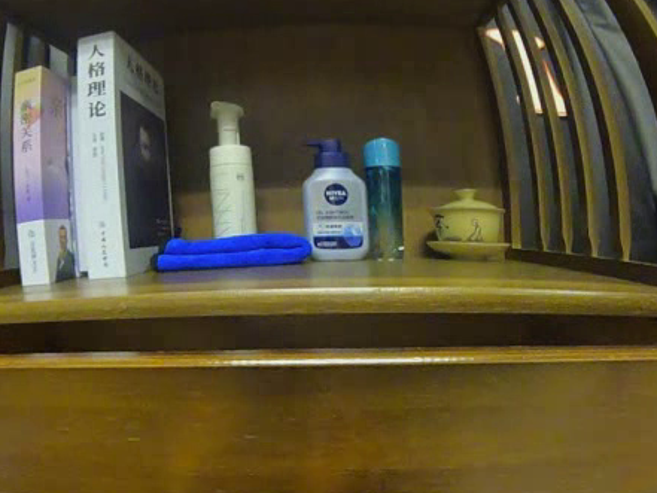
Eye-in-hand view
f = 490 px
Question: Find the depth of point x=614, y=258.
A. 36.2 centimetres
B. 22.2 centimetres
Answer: A. 36.2 centimetres

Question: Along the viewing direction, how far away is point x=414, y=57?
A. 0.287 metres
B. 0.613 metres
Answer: B. 0.613 metres

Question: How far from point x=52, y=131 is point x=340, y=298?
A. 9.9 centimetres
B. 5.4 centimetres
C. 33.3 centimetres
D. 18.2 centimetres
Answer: C. 33.3 centimetres

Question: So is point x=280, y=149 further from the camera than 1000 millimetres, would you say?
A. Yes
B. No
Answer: B. No

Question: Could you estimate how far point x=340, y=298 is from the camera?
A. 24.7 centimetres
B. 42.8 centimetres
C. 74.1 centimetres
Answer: A. 24.7 centimetres

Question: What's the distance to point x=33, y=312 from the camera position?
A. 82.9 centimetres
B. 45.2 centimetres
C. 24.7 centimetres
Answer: C. 24.7 centimetres

